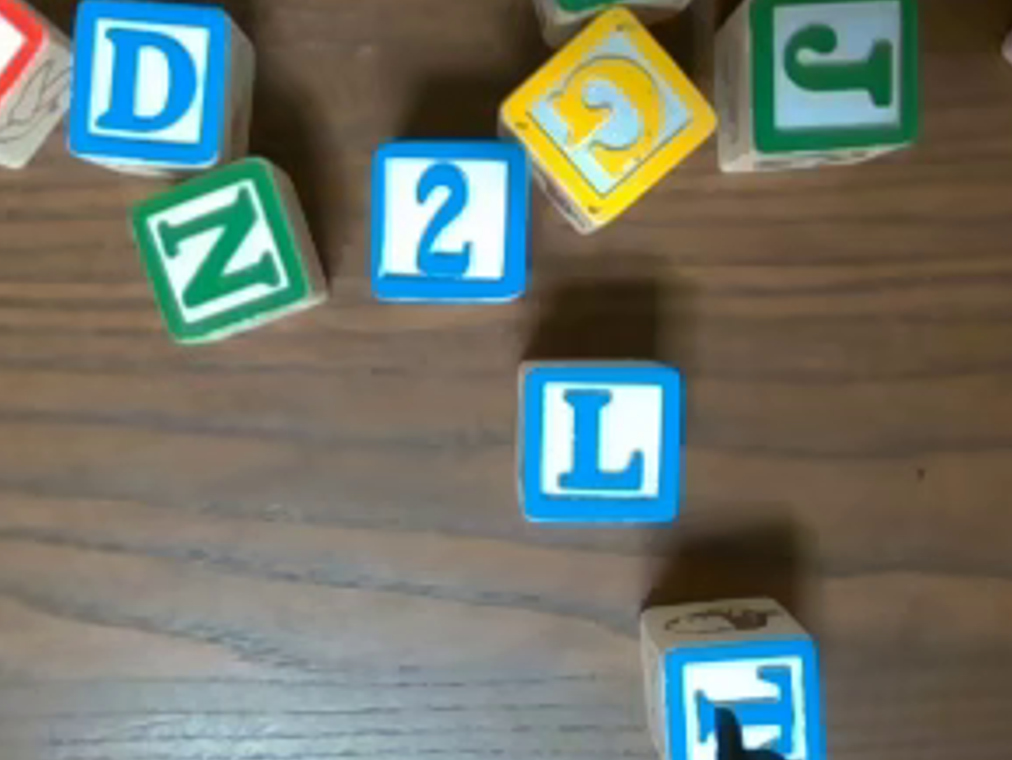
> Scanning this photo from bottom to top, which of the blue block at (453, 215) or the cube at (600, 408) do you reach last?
the blue block
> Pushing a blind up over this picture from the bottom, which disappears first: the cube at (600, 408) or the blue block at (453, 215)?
the cube
